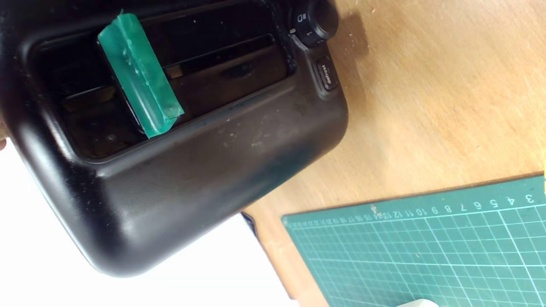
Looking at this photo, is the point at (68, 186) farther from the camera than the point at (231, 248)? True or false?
False.
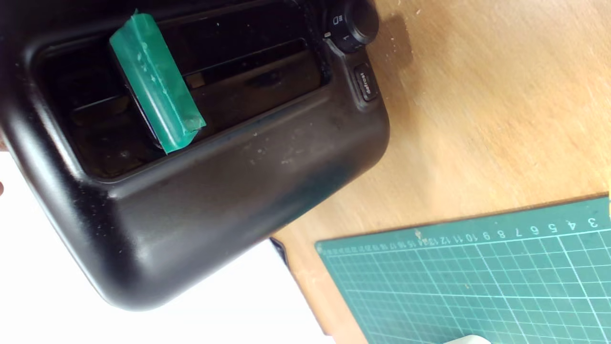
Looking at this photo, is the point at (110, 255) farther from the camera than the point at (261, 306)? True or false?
False.
